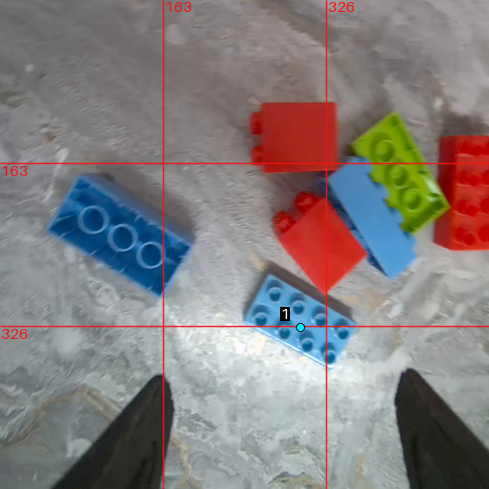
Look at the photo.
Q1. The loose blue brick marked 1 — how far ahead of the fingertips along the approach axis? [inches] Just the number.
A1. 3.3

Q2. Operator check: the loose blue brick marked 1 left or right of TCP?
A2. right

